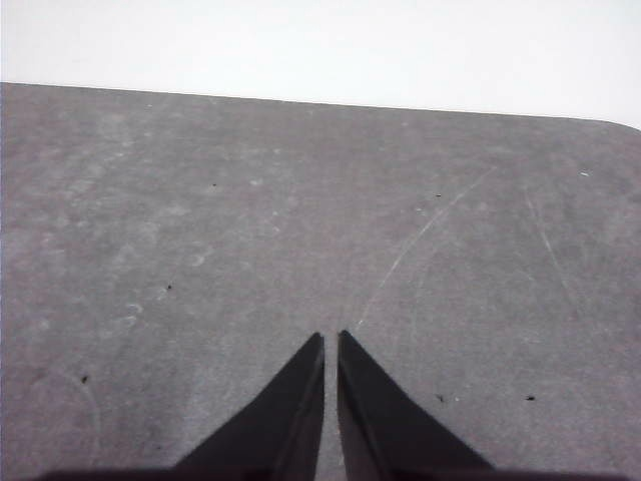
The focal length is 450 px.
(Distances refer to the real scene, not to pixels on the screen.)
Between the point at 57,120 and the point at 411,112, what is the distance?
19.02 inches

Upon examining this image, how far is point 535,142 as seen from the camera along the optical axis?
2.057ft

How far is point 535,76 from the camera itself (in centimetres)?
67.2

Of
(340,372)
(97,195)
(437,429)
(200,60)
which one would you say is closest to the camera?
(437,429)

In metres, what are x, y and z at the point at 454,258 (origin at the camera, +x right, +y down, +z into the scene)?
(0.104, 0.016, 0.373)

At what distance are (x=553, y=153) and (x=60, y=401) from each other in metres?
0.595

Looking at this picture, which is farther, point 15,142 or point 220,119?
point 220,119

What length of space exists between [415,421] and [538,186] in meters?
0.486

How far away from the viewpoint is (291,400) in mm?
86

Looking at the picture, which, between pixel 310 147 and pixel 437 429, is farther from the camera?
pixel 310 147

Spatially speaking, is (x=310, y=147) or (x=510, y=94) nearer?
(x=310, y=147)

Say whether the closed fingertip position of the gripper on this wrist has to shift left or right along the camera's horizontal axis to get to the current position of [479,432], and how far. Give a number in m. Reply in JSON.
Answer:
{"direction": "right", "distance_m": 0.079}

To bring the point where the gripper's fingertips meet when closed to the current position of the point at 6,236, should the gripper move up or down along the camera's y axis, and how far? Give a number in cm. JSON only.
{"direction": "up", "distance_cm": 3.1}

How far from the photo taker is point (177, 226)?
1.250 feet

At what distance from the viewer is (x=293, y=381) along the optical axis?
93mm

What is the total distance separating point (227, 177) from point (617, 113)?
0.617 m

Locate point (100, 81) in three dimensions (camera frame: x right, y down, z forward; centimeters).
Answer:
(-33.7, -23.3, 67.1)

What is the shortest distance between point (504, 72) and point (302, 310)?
0.542m

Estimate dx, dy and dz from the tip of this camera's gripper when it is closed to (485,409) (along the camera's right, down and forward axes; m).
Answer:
(0.086, 0.065, 0.129)

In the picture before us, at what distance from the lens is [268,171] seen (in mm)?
483

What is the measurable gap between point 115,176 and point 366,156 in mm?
273

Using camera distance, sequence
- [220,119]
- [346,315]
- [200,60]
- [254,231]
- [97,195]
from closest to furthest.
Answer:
[346,315] < [254,231] < [97,195] < [220,119] < [200,60]

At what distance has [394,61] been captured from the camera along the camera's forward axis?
2.170ft

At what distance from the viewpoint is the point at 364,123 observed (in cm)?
63.7

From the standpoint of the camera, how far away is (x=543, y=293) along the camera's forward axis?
343 millimetres

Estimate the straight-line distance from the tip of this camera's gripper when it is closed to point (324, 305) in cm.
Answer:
19.2

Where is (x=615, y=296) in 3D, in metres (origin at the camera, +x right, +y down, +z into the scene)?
(0.220, 0.044, 0.348)
